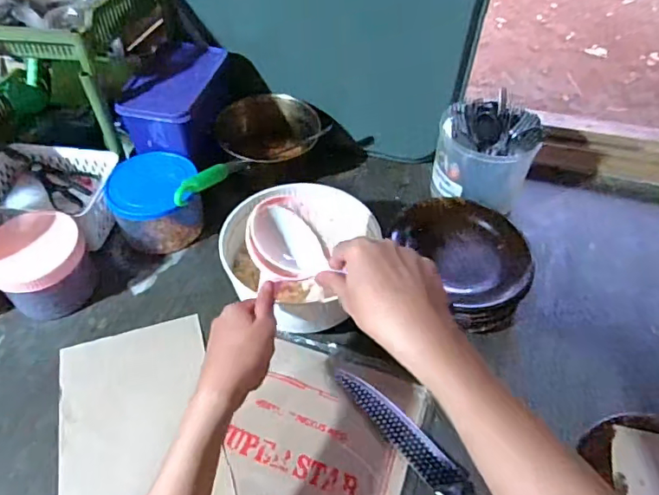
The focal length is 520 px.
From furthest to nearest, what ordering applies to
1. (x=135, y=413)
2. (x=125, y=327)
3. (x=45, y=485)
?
(x=125, y=327)
(x=135, y=413)
(x=45, y=485)

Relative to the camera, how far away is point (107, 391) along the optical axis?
2.078ft

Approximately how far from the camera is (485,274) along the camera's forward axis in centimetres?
70.6

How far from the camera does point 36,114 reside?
3.294 feet

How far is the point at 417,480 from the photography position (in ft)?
1.894

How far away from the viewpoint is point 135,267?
770 mm

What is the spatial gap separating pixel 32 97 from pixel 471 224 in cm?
88.1

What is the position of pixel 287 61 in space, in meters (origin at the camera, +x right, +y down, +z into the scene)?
(-0.077, -0.330, 0.911)

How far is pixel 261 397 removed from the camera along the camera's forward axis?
0.637m

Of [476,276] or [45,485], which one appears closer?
[45,485]

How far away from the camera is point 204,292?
2.401ft

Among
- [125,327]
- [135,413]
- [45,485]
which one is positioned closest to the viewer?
[45,485]

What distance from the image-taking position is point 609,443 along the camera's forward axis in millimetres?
603

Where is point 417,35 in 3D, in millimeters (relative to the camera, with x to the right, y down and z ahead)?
(133, -328, 812)

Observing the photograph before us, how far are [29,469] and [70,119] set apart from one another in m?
0.730

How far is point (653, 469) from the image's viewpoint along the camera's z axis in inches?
22.86

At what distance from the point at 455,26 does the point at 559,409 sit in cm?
53.9

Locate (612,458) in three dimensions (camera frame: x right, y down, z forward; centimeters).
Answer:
(30.7, 23.1, 59.7)

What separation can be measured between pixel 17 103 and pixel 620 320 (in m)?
1.116

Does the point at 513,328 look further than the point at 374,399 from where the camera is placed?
Yes

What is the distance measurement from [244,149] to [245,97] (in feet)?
0.288

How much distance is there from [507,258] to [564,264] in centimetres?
12.7

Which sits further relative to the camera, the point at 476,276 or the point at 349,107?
the point at 349,107
